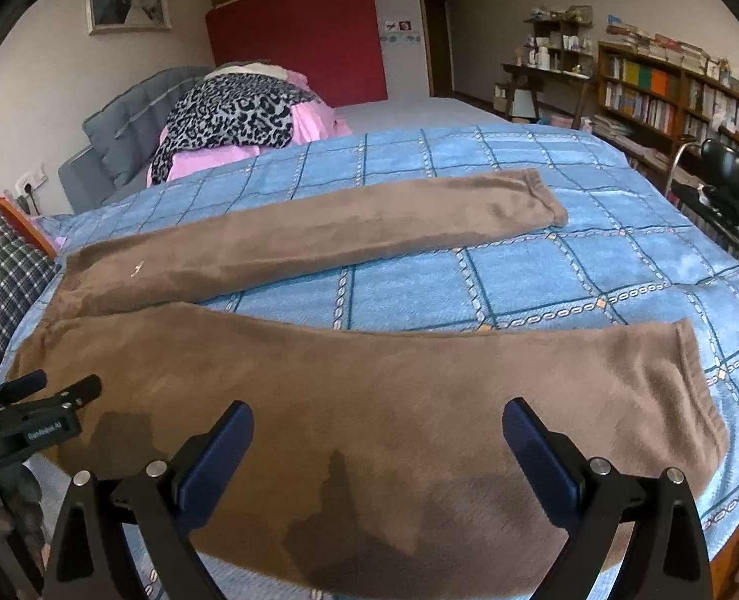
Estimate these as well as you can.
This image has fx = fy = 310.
Query: Which is closer to where the photo was taken from, the point at (196, 503) or the point at (158, 303)?
Result: point at (196, 503)
Query: Tell me how far it is between the point at (158, 303) and the point at (364, 158). [inches] Digits only.
Result: 18.3
Query: Who is nearer to the camera, the point at (256, 245) or the point at (600, 514)?
Result: point at (600, 514)
Query: which of the point at (364, 158) and the point at (306, 374) does the camera see from farther away
Result: point at (364, 158)
Query: How much distance separates the camera from the point at (430, 85)? [inches] Digits only.
Result: 123.1
